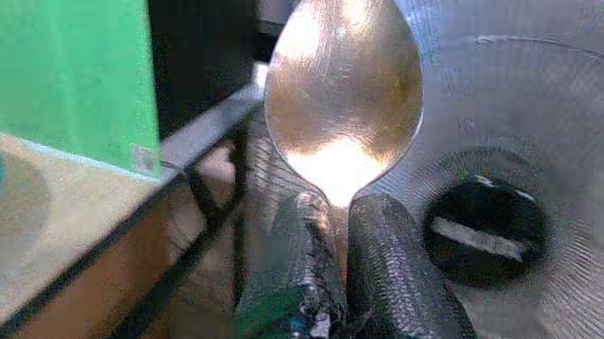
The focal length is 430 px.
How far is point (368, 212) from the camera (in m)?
0.094
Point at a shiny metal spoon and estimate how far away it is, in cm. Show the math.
Position in the image: (343, 87)
Endpoints: (266, 83), (405, 151)
Size in pixels = sqrt((405 - 266)**2 + (151 - 83)**2) = 155 px
Actual size ~ 4.2 cm
Distance from the camera = focal length * actual size / size in pixels = 430 * 4.2 / 155 = 11.7 cm
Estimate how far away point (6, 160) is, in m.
0.346
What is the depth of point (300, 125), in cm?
11.5
